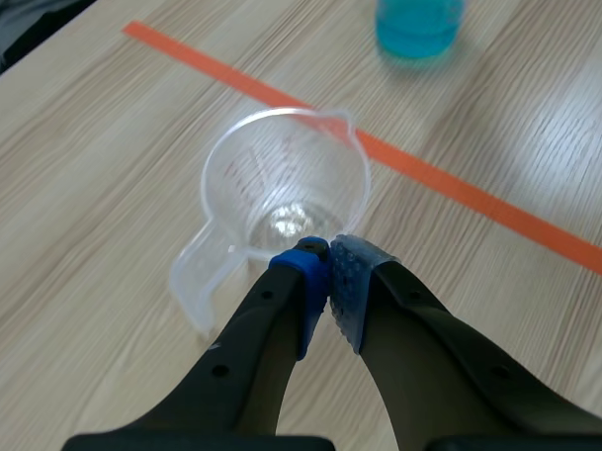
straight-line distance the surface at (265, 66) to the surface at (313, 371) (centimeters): 28.0
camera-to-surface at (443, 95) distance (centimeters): 34.6
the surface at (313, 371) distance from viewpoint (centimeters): 25.0
